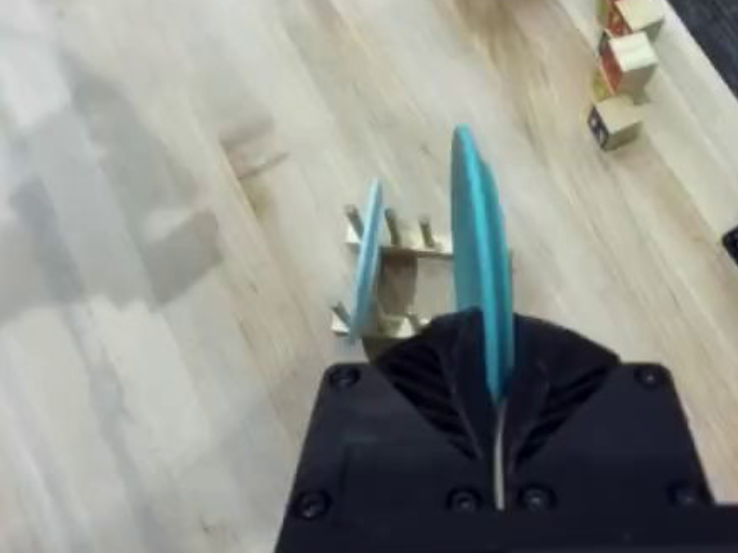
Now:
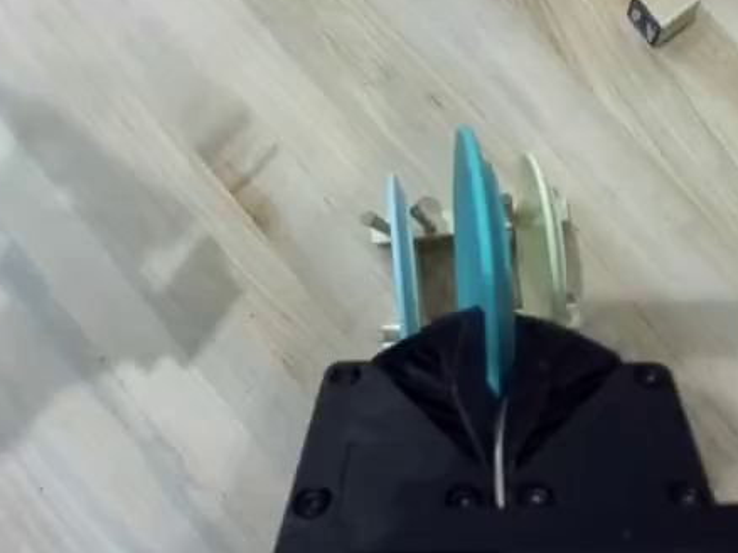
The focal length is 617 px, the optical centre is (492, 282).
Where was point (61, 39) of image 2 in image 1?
[137, 33]
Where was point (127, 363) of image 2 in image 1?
[101, 297]
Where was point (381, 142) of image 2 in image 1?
[373, 170]
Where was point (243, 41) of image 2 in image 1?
[284, 70]
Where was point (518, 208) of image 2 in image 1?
hidden
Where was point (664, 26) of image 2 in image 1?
[612, 133]
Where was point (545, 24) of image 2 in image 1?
[524, 114]
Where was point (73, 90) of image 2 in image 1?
[133, 72]
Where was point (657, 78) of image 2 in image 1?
[601, 172]
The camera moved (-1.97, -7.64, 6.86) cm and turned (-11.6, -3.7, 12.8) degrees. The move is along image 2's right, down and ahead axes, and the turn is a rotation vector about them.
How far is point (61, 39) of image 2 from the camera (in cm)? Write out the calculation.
In image 1: (137, 33)
Lens distortion: small
Corrected for the turn = (137, 33) rotated by (11.6, 3.7, -12.8) degrees = (96, -23)
Parallax in y = -23 - 39 = -62 px
Pixels from centre = -23 - 282 = -305 px
Depth = (focal length * move down - pixels from centre * move ahead) / parallax = (617 * (-7.64) - (-305) * 6.86) / (-62) = (-4713.88 - (-2092.3)) / (-62) = -2621.58 / (-62) = 42.3 cm
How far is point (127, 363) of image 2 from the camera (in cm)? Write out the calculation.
In image 1: (101, 297)
Lens distortion: small
Corrected for the turn = (101, 297) rotated by (11.6, 3.7, -12.8) degrees = (153, 253)
Parallax in y = 253 - 363 = -110 px
Pixels from centre = 253 - 282 = -29 px
Depth = (focal length * move down - pixels from centre * move ahead) / parallax = (617 * (-7.64) - (-29) * 6.86) / (-110) = (-4713.88 - (-198.94)) / (-110) = -4514.94 / (-110) = 41.0 cm
